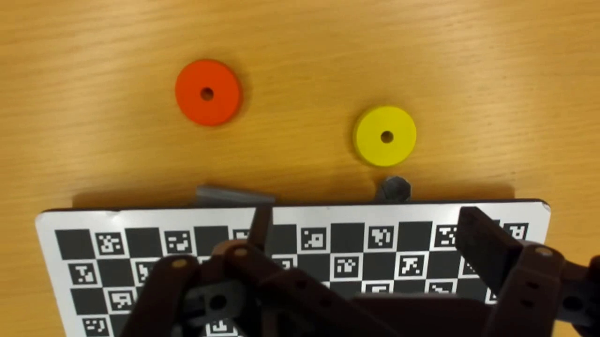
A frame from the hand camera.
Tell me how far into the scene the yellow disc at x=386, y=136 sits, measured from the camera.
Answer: 0.206 metres
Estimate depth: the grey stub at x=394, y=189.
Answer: 0.211 metres
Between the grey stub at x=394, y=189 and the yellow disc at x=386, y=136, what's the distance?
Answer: 0.033 metres
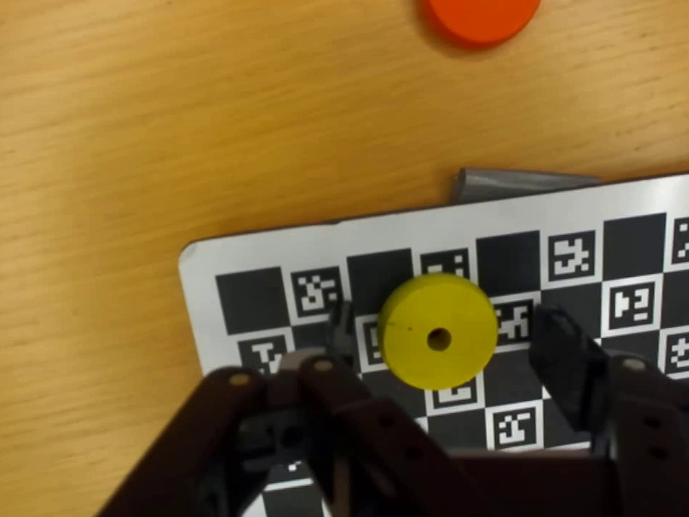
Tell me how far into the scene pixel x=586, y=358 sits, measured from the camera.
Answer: 0.128 metres
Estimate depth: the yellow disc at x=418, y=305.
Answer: 0.156 metres
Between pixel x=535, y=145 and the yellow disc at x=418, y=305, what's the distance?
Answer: 0.069 metres
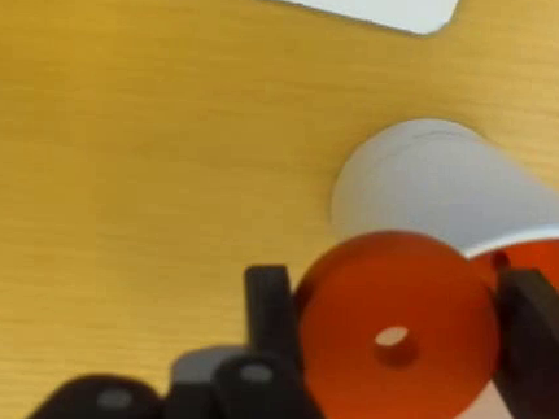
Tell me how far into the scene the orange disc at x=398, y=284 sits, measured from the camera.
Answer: 0.162 metres
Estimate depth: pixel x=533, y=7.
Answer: 0.304 metres
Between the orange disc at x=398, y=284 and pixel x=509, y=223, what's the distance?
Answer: 0.063 metres
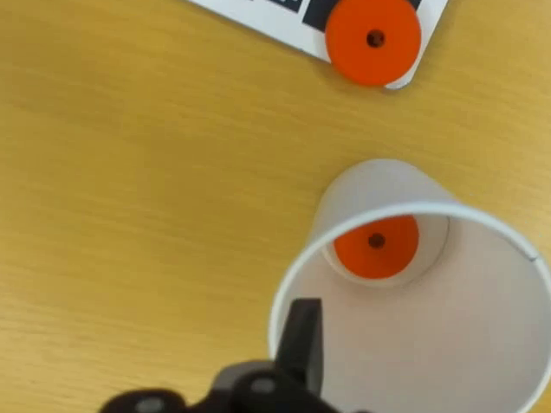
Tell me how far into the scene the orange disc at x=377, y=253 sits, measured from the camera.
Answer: 0.281 metres
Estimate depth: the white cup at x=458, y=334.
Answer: 0.235 metres
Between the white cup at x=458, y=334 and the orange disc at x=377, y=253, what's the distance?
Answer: 0.059 metres
